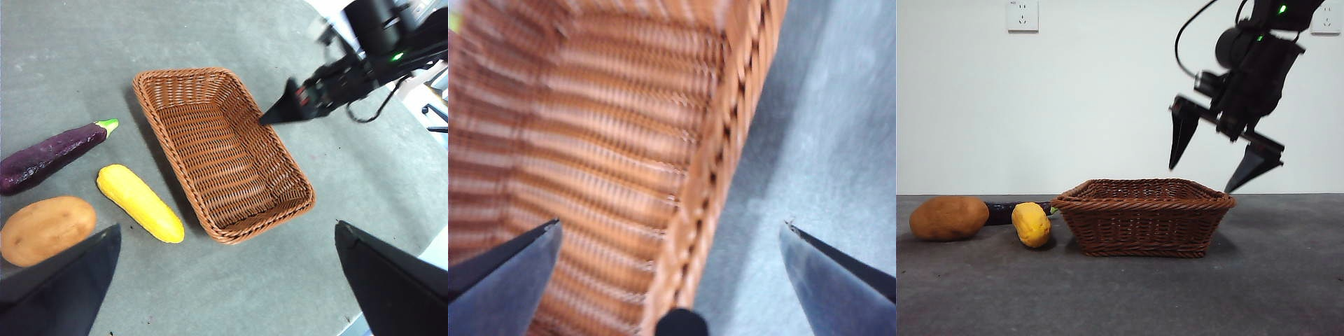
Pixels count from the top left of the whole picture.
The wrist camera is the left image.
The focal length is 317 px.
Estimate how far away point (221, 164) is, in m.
0.518
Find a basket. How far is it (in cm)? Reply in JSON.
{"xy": [222, 150], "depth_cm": 53.5}
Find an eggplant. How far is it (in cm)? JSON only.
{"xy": [49, 156], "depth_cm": 38.5}
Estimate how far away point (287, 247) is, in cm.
48.9
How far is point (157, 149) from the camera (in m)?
0.497
